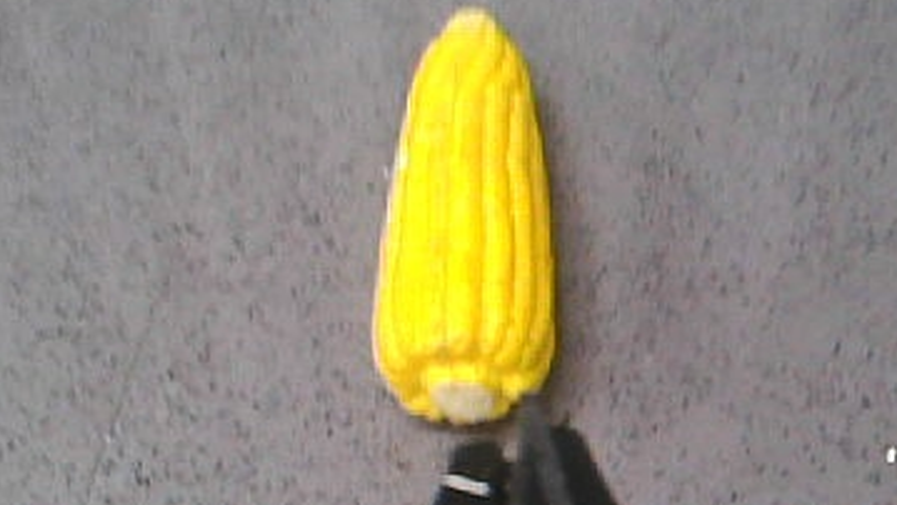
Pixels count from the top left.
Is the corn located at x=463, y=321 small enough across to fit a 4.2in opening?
yes
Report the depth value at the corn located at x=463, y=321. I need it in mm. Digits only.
324
